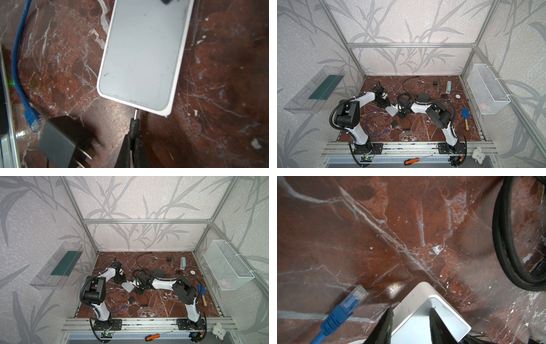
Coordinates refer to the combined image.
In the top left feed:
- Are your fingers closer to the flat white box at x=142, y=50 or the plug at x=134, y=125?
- The plug is closer.
